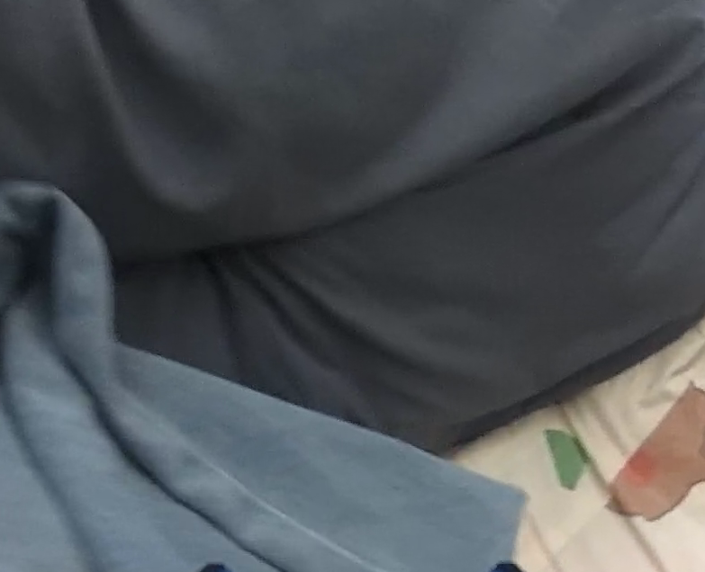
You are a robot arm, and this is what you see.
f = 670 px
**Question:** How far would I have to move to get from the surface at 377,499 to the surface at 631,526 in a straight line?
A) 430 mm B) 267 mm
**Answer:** B)

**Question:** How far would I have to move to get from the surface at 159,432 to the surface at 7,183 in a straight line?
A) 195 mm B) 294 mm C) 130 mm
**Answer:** C)

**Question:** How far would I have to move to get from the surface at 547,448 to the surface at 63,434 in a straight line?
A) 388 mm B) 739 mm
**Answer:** A)

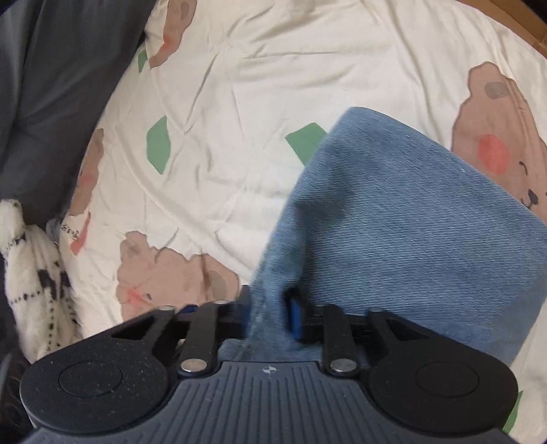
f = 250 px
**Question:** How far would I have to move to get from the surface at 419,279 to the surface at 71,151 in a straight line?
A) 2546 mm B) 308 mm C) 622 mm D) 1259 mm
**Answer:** C)

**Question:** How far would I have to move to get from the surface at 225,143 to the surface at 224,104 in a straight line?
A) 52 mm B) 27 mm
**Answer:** A)

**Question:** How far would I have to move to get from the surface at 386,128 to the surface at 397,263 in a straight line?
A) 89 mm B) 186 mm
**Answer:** A)

